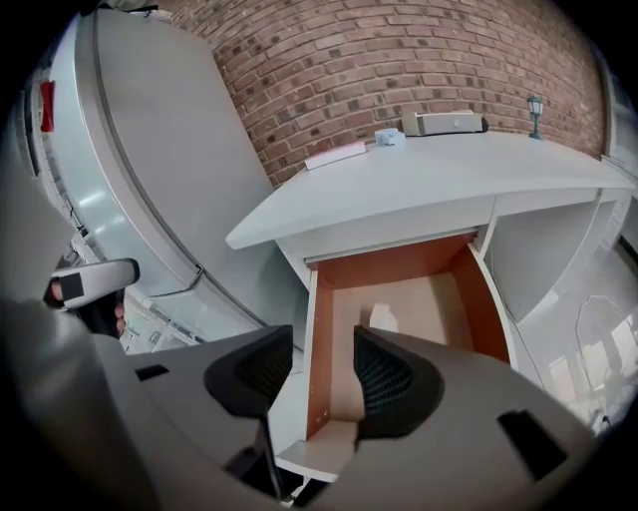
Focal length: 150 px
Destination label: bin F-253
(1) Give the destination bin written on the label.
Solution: The destination is bin F-253.
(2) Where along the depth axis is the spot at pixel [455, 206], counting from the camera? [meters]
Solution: 0.137 m.
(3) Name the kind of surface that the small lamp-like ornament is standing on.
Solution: A white tabletop.
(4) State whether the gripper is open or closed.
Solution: It is open.
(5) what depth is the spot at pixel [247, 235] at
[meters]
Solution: 0.144 m.
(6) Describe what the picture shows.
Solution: A gripper with black fingertips faces an open drawer with a reddish-brown interior under a white worktop, with a brick-patterned wall behind and a large pale grey appliance-like unit on the left.
